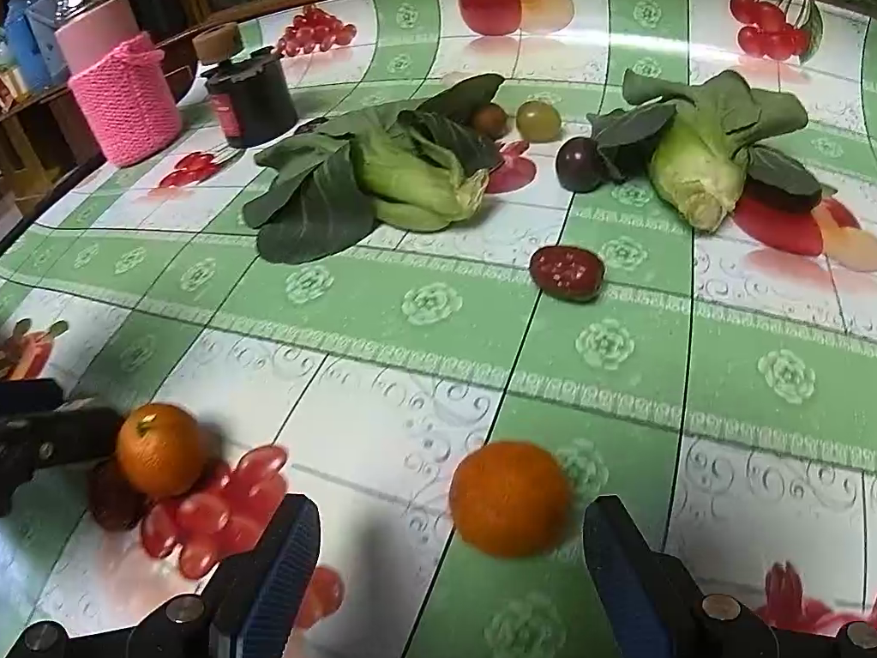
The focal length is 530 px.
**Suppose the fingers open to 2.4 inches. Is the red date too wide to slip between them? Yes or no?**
No.

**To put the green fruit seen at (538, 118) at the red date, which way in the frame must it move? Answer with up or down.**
down

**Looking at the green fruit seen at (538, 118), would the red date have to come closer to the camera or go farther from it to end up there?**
farther

